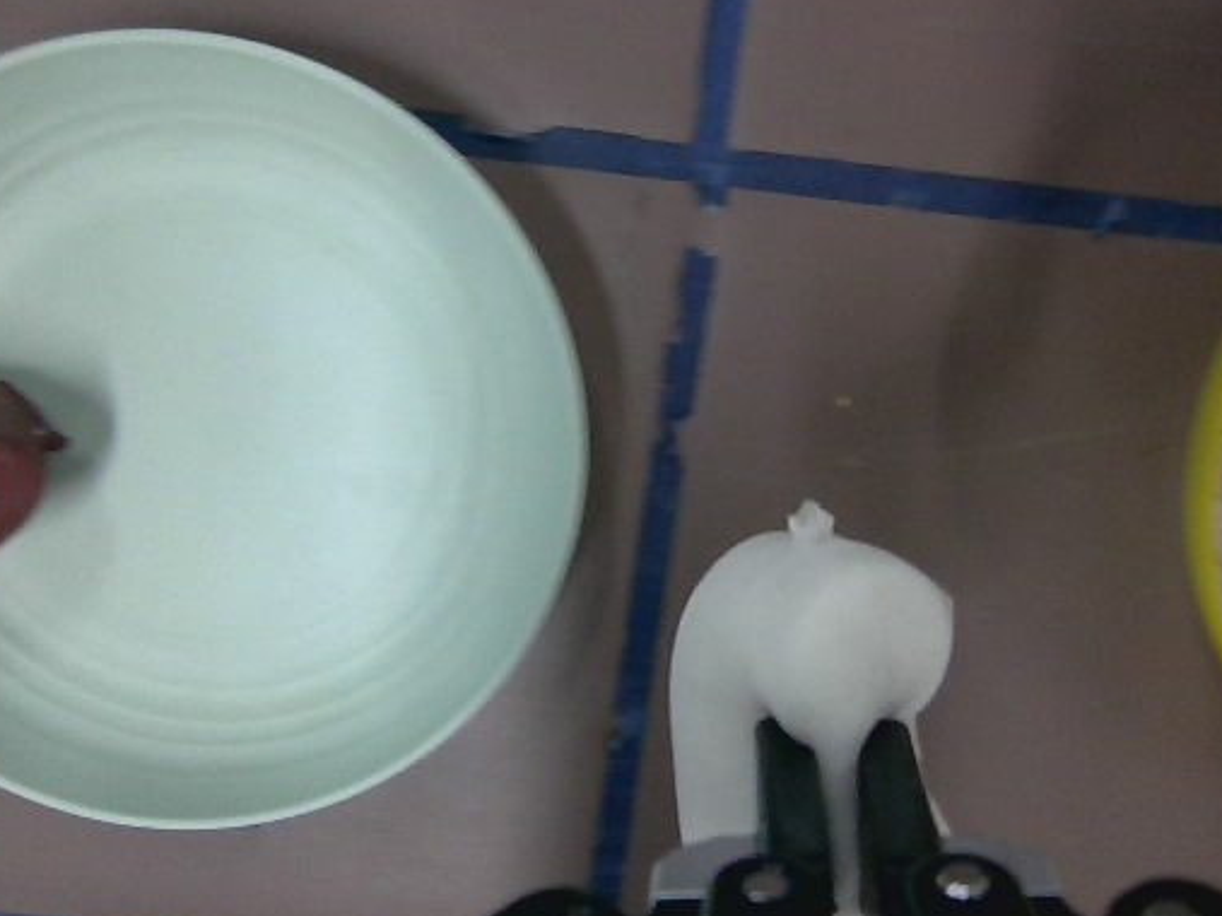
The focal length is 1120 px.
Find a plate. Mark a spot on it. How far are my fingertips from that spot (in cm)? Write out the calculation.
Where the fingertips would meet: pixel (830, 798), depth ≈ 16.0 cm
Plate: pixel (285, 321), depth ≈ 29.1 cm
Ahead = object depth - fingertip depth = 29.1 - 16.0 = 13.1 cm
Right of the fingertips ≈ -13.2 cm
Down from the fingertips ≈ -7.7 cm
Distance = sqrt(ahead^2 + right^2 + down^2) = sqrt(13.1^2 + (-13.2)^2 + (-7.7)^2) = 20.1 cm
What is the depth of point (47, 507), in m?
0.293
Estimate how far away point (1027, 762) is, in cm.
32.8
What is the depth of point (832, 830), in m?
0.142
